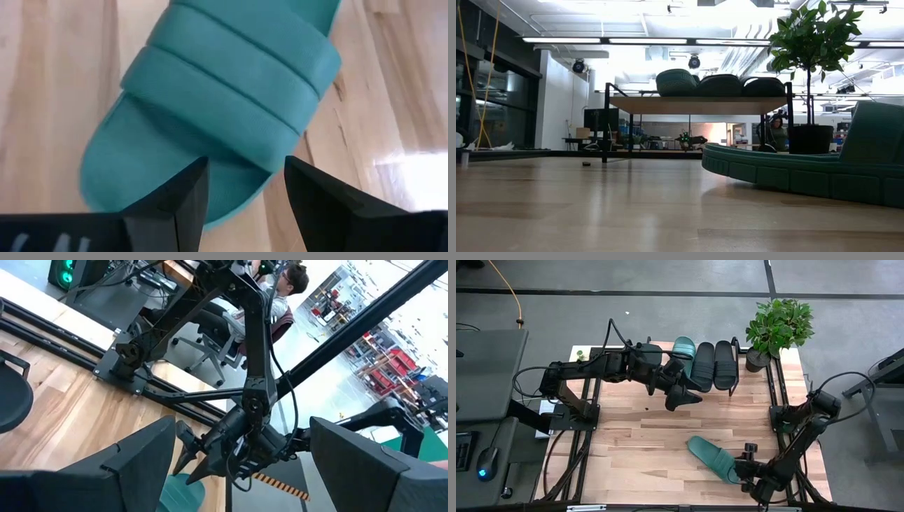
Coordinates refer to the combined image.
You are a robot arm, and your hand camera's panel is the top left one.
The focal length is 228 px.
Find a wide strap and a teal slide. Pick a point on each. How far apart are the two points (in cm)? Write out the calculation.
Wide strap: pixel (231, 91), depth ≈ 11.7 cm
Teal slide: pixel (224, 105), depth ≈ 11.7 cm
Difference in the image plane ≈ 0.8 cm
Depth difference = 11.7 − 11.7 = 0.0 cm
Distance = √(difference in the image plane² + depth difference²) = √(0.8² + 0.0²) = 0.8 cm
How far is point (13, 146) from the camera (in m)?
0.132
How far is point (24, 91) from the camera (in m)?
0.139
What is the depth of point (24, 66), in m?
0.142
